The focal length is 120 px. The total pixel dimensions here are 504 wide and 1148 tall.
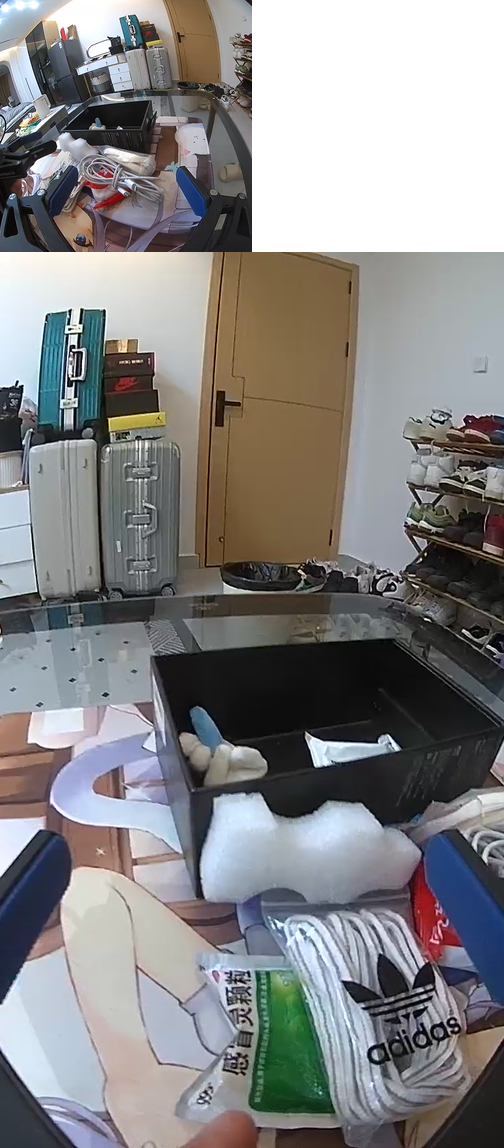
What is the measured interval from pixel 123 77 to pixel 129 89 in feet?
0.803

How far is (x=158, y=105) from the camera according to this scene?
1.368 ft

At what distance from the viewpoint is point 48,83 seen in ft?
7.614

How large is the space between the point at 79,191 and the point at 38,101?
1163 millimetres

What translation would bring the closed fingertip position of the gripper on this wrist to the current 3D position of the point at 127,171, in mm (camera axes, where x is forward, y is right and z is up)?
(25, -1, -16)

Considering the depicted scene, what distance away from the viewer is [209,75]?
181.1 cm

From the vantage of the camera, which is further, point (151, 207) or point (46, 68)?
point (46, 68)

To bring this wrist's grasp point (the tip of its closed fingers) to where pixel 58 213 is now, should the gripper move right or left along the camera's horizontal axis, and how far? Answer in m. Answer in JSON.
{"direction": "left", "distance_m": 0.050}

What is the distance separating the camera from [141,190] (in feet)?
0.424

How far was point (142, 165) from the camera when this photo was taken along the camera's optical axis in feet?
0.485

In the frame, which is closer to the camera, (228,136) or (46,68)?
(228,136)

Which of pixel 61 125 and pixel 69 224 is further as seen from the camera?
pixel 61 125

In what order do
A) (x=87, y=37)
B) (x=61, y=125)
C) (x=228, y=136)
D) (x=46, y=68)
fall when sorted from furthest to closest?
(x=46, y=68) → (x=87, y=37) → (x=61, y=125) → (x=228, y=136)

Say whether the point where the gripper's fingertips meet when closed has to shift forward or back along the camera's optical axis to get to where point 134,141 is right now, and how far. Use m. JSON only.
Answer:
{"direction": "forward", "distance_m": 0.060}

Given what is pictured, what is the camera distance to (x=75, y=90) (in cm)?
217.2

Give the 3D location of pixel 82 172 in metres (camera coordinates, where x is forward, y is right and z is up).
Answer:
(0.163, -0.067, -0.070)

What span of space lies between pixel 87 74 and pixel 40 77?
1340 mm

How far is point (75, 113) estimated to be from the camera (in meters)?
0.588

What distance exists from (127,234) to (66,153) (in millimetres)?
250

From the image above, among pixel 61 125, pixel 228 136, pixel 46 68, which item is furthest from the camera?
pixel 46 68

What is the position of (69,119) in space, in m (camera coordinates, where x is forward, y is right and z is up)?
(0.541, -0.277, 0.037)

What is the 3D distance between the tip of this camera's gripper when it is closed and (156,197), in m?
0.059

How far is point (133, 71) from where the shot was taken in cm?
177.1

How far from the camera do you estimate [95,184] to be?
15.4 centimetres

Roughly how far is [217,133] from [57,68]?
270.4cm

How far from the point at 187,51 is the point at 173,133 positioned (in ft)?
7.506

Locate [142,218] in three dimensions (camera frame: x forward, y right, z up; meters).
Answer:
(0.126, 0.023, -0.125)
